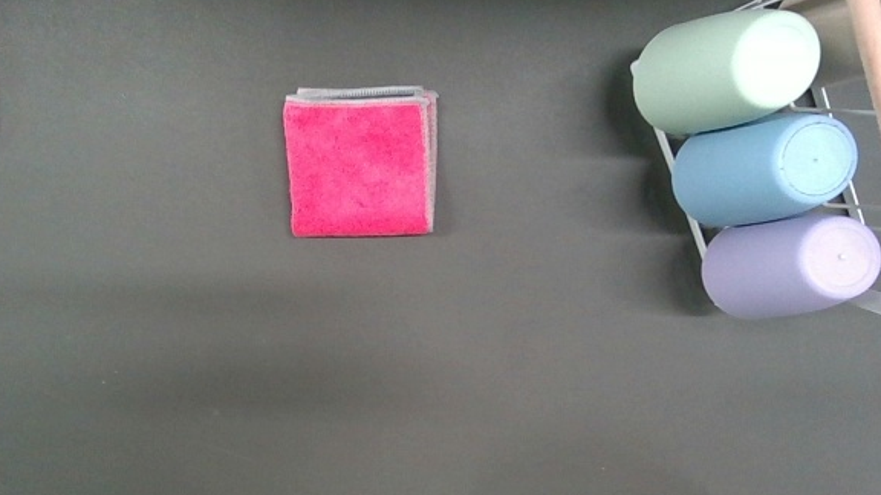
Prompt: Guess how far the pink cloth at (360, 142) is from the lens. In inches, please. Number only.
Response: 19.1

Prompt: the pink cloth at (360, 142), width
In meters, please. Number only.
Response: 0.122

